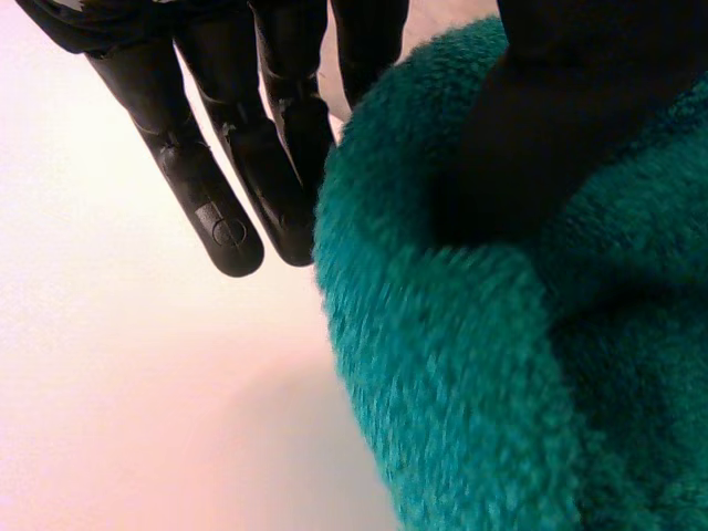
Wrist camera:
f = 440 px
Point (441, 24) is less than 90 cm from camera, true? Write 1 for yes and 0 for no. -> 1
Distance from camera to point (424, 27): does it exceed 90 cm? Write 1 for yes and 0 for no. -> 0
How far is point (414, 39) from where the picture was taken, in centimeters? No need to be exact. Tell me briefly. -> The distance between the lens and point (414, 39) is 48 cm.
